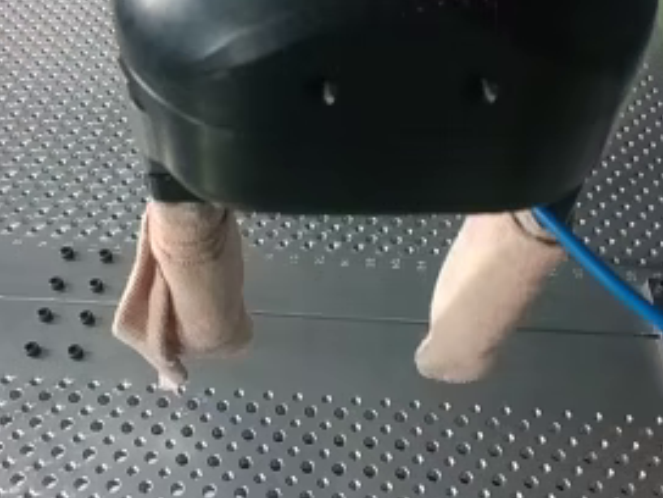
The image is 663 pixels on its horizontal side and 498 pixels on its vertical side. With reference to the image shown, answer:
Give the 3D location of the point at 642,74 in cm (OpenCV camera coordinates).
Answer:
(30.5, -17.1, 75.5)

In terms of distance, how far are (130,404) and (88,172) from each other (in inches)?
9.31

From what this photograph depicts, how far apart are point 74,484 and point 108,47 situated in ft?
1.547

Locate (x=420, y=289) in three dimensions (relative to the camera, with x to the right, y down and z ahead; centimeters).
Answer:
(6.8, 3.1, 56.5)

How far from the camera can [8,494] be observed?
44.4cm

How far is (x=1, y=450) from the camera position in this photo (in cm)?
46.2

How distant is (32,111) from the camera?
687mm

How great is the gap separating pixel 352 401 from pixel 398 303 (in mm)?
92

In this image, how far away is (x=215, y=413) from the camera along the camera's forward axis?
486mm

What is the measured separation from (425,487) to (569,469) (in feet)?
0.307

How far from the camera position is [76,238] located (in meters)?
0.584

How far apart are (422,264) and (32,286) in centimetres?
29.8

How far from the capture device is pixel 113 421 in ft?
1.574

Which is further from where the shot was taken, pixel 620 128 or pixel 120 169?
pixel 620 128

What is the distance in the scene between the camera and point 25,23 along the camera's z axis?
2.562 feet

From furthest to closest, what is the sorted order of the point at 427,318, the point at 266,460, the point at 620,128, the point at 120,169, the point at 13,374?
the point at 620,128
the point at 120,169
the point at 427,318
the point at 13,374
the point at 266,460

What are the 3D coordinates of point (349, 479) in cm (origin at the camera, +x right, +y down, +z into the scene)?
(1.2, 14.5, 46.1)

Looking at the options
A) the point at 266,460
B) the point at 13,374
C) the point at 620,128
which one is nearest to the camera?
the point at 266,460

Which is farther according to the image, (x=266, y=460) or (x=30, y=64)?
(x=30, y=64)

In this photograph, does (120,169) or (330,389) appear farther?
(120,169)

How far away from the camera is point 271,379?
50.7cm

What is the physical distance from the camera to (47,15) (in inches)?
31.07

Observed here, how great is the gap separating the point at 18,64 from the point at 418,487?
56.1 centimetres
